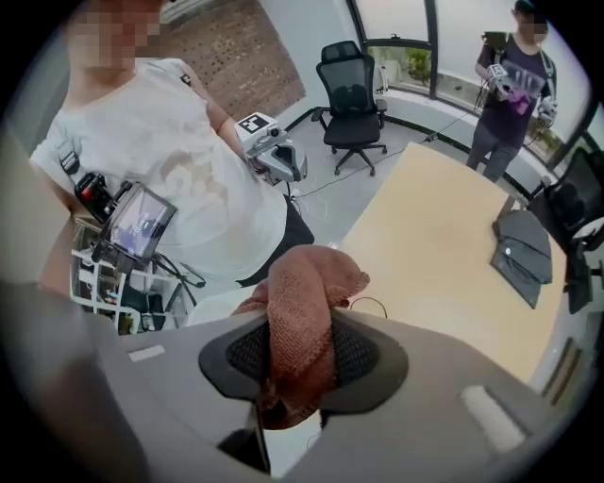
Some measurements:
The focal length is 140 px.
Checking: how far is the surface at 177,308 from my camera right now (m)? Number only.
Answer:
1.857
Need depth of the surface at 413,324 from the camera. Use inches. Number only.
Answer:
12.1
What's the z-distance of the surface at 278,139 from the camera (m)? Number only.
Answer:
0.264
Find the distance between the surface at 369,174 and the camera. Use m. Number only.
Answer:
1.389
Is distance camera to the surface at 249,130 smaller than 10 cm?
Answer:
no
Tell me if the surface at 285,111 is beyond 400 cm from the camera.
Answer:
no
